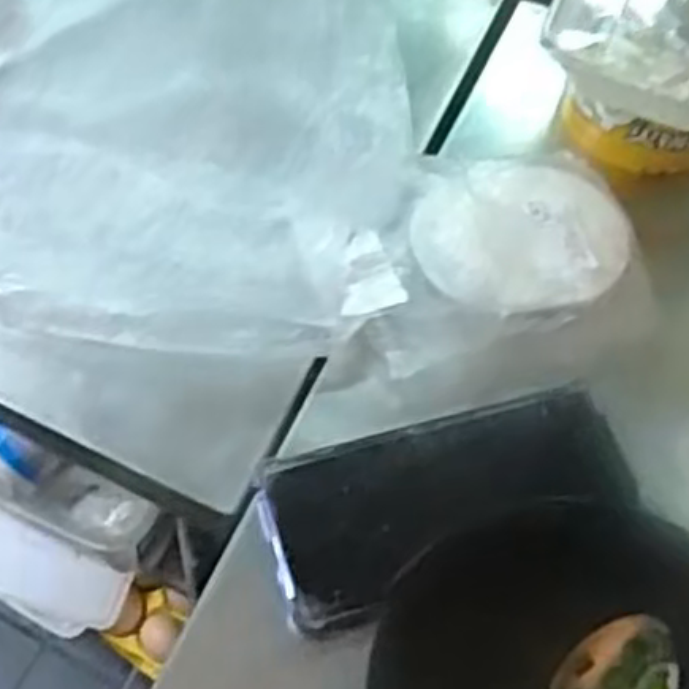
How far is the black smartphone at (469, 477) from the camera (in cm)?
46.9
